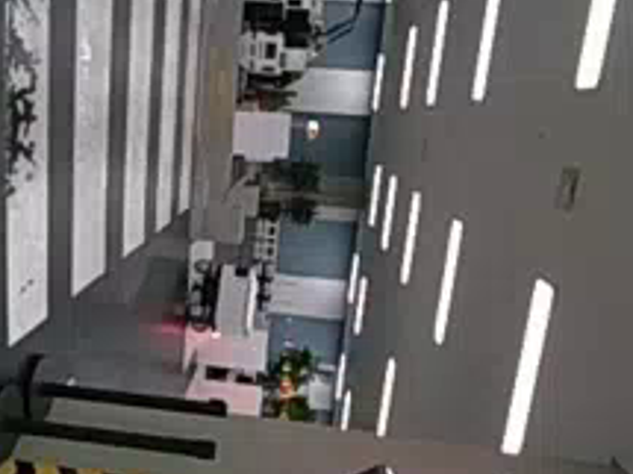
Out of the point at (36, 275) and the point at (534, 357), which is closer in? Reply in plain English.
Looking at the point at (36, 275) and the point at (534, 357), the camera sits closer to the point at (36, 275).
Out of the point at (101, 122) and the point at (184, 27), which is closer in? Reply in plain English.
Looking at the point at (101, 122) and the point at (184, 27), the camera sits closer to the point at (101, 122).
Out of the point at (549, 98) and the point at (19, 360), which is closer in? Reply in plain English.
Looking at the point at (549, 98) and the point at (19, 360), the camera sits closer to the point at (19, 360).
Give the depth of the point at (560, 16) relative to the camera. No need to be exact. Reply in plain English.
Looking through the camera, the point at (560, 16) is about 4.7 m away.
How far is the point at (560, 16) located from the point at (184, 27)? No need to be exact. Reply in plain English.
The estimated distance from the point at (184, 27) to the point at (560, 16) is 2.8 m.
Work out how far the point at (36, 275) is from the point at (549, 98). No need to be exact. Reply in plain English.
The actual distance between the point at (36, 275) and the point at (549, 98) is close to 3.6 m.
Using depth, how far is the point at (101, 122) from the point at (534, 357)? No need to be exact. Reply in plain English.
A straight line from the point at (101, 122) to the point at (534, 357) would be 3.1 m long.
